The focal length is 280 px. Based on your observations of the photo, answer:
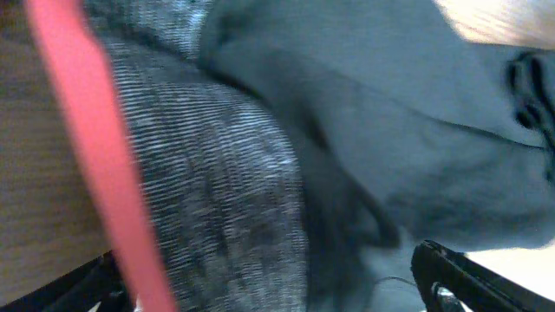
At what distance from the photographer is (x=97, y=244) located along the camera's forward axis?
10.3cm

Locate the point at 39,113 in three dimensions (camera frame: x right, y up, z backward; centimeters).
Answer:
(-8.4, 1.5, -9.7)

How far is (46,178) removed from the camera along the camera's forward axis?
97 millimetres

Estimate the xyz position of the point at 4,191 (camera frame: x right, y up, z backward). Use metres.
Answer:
(-0.090, -0.012, -0.092)

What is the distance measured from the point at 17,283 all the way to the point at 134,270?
4.1 cm

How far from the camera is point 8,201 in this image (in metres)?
0.092

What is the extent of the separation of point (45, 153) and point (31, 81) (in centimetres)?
2.6

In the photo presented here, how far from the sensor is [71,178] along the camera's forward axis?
0.101m

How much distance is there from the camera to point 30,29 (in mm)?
97

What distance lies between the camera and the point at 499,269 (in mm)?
240

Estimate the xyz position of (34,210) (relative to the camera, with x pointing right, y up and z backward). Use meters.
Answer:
(-0.084, -0.018, -0.095)

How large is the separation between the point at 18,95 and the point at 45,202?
37 millimetres

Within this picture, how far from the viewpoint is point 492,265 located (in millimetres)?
235

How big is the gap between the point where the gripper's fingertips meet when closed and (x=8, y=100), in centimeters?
10.4

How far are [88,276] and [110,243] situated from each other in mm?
40

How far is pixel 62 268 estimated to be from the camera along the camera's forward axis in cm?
9.8

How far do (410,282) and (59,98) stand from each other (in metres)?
0.208

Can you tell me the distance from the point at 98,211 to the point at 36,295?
4.8cm

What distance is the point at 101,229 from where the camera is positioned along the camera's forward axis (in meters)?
0.104
